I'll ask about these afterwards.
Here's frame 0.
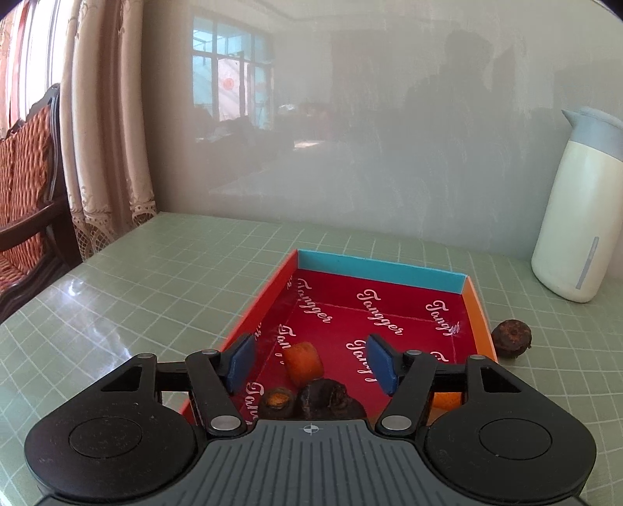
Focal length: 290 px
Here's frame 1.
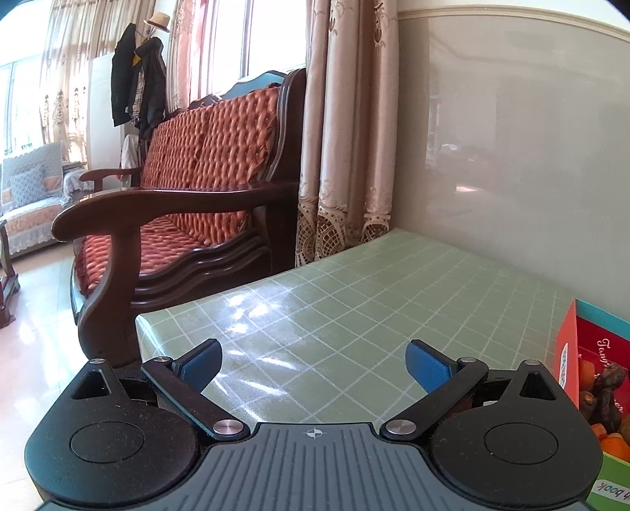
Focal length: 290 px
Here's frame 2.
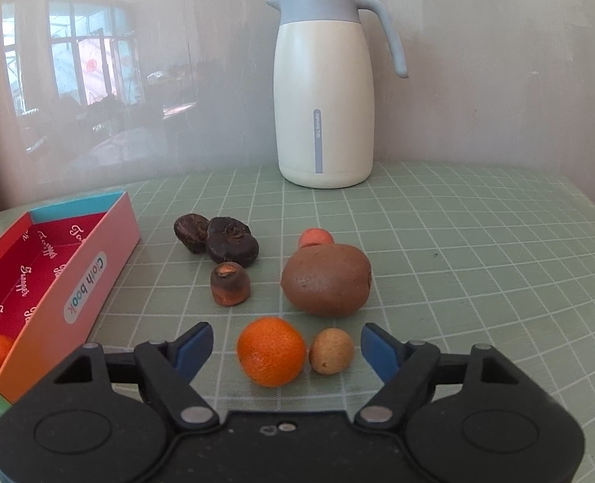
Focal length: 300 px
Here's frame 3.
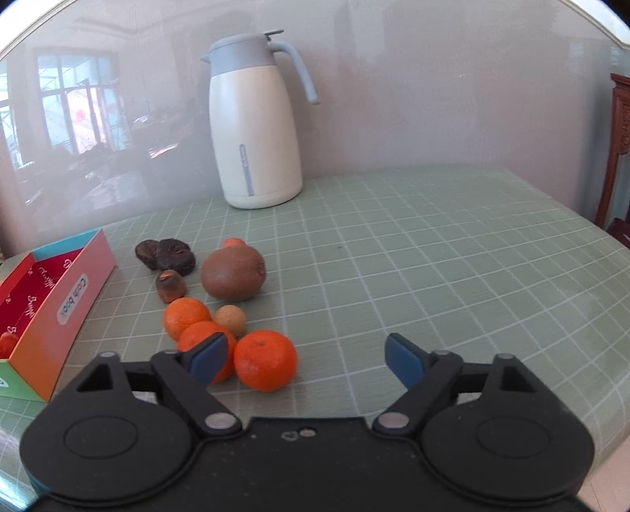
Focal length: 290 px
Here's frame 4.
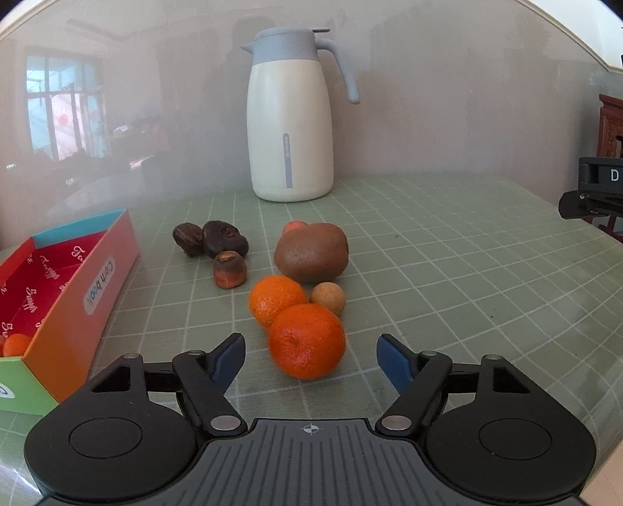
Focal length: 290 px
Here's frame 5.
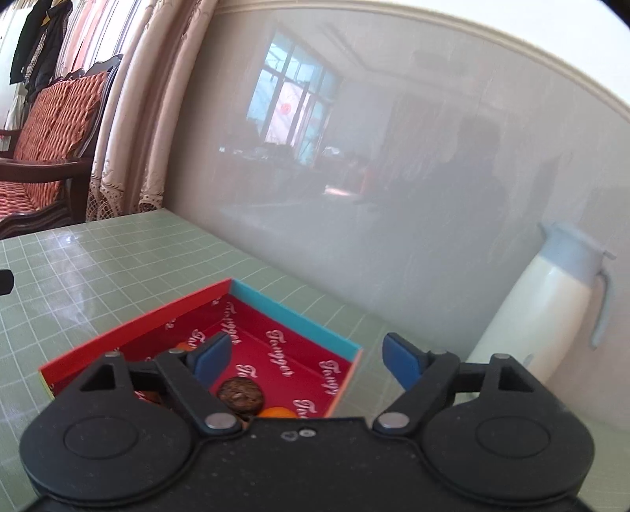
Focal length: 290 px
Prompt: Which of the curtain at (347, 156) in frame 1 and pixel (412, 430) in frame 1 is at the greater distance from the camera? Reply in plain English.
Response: The curtain at (347, 156) in frame 1, by depth.

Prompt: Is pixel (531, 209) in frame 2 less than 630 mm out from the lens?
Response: yes

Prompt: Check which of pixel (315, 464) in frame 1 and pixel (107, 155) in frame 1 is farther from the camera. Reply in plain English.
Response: That would be pixel (107, 155) in frame 1.

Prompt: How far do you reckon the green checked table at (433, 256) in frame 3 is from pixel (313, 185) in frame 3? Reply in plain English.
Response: They're about 273 mm apart.

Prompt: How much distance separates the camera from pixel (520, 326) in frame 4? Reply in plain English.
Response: 178 mm from the camera.

